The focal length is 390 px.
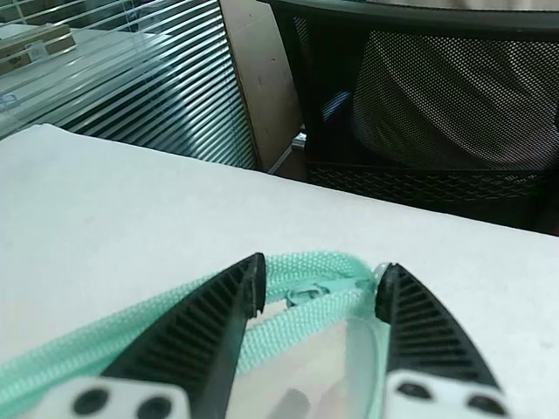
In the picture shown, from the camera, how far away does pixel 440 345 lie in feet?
0.30

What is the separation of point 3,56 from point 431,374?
2.577 feet

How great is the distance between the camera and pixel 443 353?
0.291 feet

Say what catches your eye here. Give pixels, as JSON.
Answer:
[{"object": "green band", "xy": [297, 327]}, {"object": "black mesh chair", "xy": [436, 97]}]

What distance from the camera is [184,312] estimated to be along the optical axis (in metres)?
0.10

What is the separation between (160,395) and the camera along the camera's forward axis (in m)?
0.08

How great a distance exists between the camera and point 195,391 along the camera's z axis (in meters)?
0.08

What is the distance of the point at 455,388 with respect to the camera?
0.08 metres

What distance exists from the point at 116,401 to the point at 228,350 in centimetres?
3.3

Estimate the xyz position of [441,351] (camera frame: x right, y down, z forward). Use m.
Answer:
(0.035, 0.032, 0.090)

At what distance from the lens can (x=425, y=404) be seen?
7.3 centimetres

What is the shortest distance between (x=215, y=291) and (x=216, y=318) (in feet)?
0.04

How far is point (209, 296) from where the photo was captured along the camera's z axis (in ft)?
0.37

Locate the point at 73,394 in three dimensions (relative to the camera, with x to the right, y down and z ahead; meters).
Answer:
(-0.041, 0.036, 0.076)
